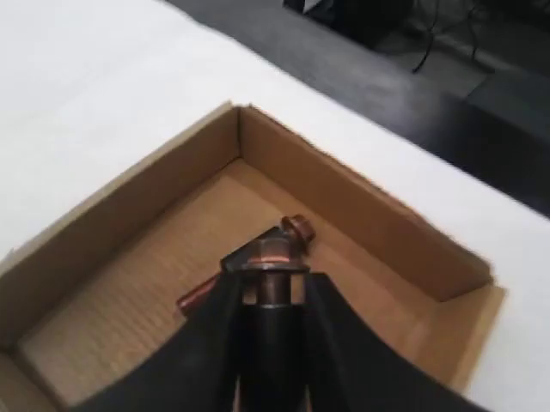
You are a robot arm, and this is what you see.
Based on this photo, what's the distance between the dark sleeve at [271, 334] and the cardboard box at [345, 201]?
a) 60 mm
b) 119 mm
b
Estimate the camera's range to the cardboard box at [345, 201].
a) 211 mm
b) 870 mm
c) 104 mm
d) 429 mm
a
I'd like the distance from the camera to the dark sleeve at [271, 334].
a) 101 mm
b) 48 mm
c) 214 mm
a
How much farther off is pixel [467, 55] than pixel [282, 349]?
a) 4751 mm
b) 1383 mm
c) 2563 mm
b
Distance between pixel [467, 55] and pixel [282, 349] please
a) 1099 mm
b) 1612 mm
b
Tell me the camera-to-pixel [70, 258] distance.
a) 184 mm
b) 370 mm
a
